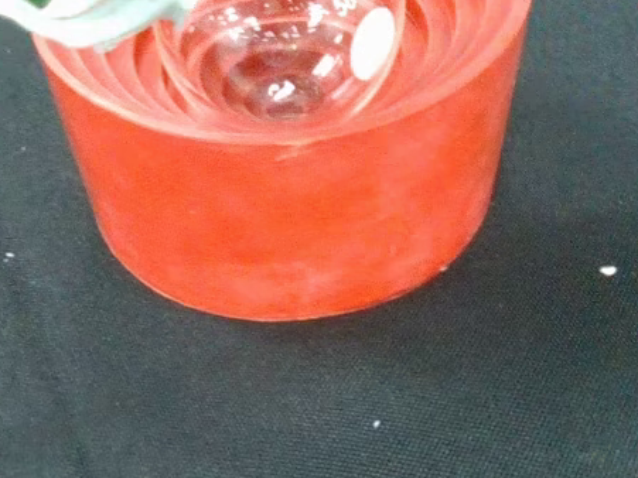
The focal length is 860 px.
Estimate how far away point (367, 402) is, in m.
0.162
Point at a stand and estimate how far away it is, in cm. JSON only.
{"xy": [289, 184], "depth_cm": 14.4}
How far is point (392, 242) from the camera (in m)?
0.162
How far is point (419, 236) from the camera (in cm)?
16.5
